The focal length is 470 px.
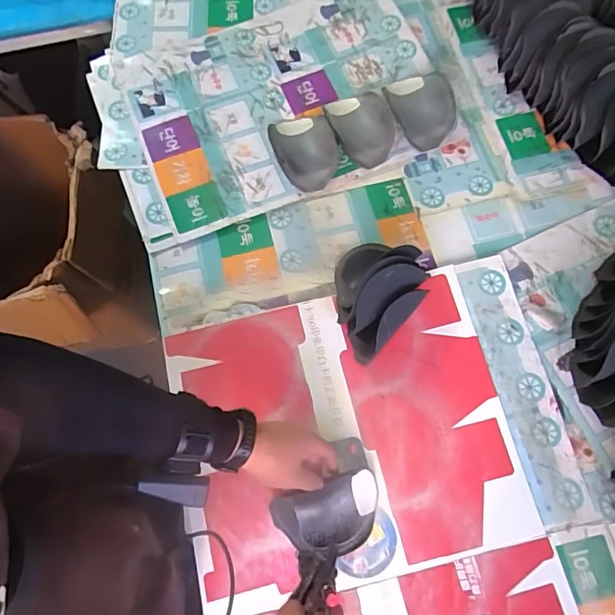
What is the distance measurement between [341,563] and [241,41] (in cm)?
91.4

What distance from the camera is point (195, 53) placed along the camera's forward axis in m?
0.885

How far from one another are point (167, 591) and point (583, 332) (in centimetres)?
64.6

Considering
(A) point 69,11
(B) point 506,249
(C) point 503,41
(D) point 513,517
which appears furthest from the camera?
(A) point 69,11

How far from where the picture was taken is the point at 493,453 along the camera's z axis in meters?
0.669

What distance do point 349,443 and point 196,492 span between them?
264 mm

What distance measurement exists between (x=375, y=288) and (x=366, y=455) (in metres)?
0.236

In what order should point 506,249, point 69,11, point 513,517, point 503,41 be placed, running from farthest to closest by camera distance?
point 69,11 > point 503,41 > point 506,249 > point 513,517

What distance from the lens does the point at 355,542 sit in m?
0.615

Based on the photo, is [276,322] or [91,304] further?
[91,304]

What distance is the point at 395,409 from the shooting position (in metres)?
0.684

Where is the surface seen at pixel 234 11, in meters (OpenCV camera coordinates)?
(-0.147, -0.593, 0.940)

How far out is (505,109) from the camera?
86.3cm

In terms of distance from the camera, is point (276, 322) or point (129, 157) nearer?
point (276, 322)

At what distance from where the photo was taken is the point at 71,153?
1.092 metres

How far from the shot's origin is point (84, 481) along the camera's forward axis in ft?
1.586

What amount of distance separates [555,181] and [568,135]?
7.6cm

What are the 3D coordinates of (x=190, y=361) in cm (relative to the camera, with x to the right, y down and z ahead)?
(-17.5, 8.2, 70.5)

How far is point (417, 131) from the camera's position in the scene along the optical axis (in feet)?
2.718

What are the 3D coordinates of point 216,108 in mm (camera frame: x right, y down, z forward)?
(-165, -361, 852)

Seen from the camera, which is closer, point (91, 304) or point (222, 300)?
point (222, 300)

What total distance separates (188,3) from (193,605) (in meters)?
1.055

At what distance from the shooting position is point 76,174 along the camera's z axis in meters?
1.024
